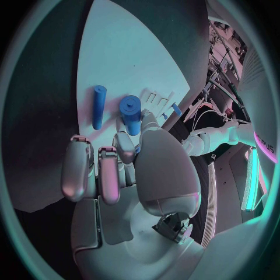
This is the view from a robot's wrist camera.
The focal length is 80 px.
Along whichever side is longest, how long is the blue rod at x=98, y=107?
Around 1.9 in.
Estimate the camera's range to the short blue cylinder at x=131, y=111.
Around 4.3 in.
